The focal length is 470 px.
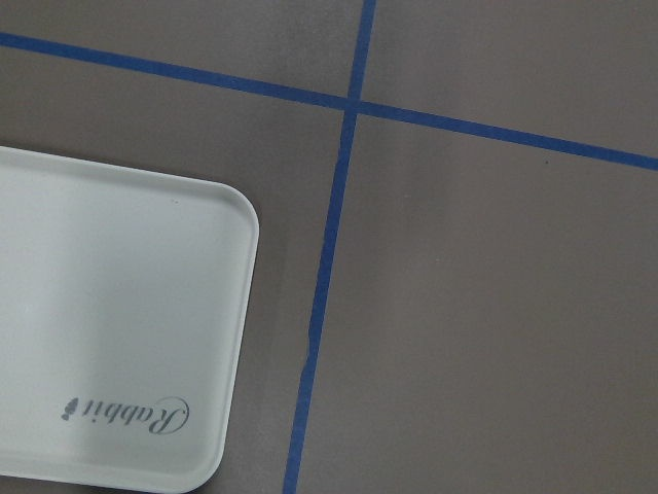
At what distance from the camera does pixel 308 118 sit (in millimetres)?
368

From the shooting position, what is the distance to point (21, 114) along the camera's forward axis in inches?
13.70

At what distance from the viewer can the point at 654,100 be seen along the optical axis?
0.397 m

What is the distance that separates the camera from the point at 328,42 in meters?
0.372

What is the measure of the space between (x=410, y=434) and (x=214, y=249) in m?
0.207

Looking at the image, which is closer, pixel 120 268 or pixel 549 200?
pixel 120 268

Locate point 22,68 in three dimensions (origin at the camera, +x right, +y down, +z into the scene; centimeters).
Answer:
(-22.7, -13.1, 34.9)

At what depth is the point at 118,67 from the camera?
356mm

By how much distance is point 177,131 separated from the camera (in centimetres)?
35.8

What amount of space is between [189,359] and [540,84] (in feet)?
1.156

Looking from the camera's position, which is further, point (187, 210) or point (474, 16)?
point (474, 16)

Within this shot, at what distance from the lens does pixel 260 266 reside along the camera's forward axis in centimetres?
36.0

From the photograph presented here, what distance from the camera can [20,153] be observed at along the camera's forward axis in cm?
34.1

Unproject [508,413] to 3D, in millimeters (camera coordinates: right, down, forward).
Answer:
(142, 133, 375)

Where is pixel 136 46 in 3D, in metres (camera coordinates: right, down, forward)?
(-0.146, -0.150, 0.358)

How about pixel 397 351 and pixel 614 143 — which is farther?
pixel 614 143

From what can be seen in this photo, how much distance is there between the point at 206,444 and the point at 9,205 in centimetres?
22.5

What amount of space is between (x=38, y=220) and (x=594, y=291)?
17.04 inches

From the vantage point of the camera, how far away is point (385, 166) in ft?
1.223

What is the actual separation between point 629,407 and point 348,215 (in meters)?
0.278

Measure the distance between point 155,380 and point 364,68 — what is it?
28.6cm
